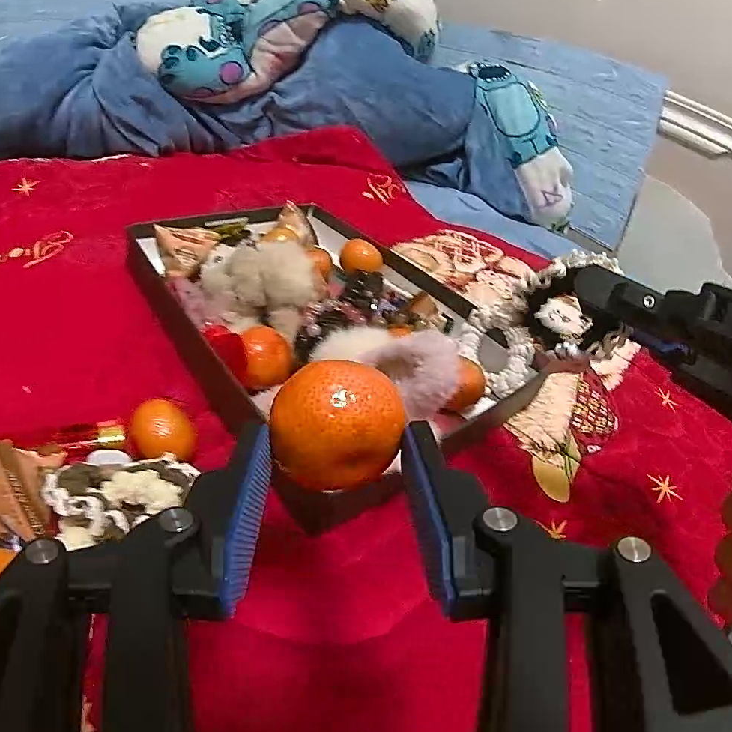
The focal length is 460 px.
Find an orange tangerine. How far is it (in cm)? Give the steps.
Pixel: (337, 425)
Opposite edges: (271, 431), (404, 419)
Span in pixels = sqrt((404 - 271)^2 + (431 - 419)^2) = 134 px
Real span ≈ 3.6 cm
Distance = focal length * real span / span in pixels = 460 * 3.6 / 134 = 12.4 cm
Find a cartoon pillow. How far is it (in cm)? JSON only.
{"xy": [258, 31], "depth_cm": 65.6}
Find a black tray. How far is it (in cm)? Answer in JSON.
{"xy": [219, 372], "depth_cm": 25.4}
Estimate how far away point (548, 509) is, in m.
0.244
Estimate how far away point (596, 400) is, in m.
0.341
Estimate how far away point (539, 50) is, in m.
0.853
